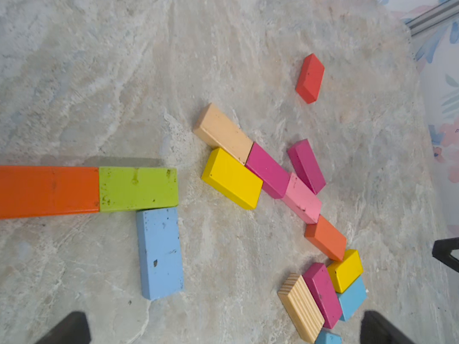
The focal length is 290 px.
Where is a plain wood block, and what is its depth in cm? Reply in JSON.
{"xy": [216, 130], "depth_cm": 26.1}
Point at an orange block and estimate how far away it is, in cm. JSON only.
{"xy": [26, 192], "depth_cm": 16.8}
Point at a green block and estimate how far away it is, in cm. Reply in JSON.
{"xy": [131, 188], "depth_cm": 20.6}
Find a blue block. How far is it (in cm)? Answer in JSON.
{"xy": [156, 222], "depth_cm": 21.3}
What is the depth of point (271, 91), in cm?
34.0
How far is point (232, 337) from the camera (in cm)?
25.0
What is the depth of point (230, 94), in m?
0.30
